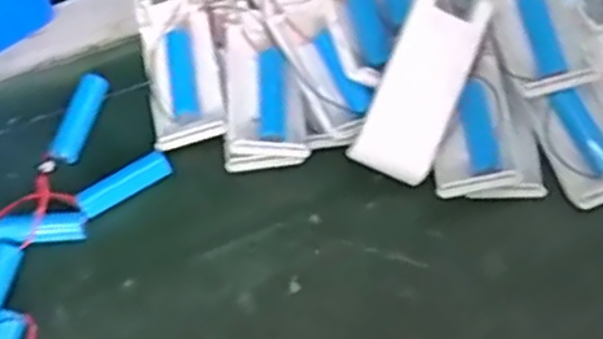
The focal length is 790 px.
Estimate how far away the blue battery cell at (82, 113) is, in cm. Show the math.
Edge pixels: (99, 74), (58, 164)
Actual size ≈ 5.4 cm
Size in the image = sqrt((99 - 58)^2 + (164 - 74)^2) = 99 px
Distance = focal length * actual size / size in the image = 790 * 5.4 / 99 = 43.1 cm
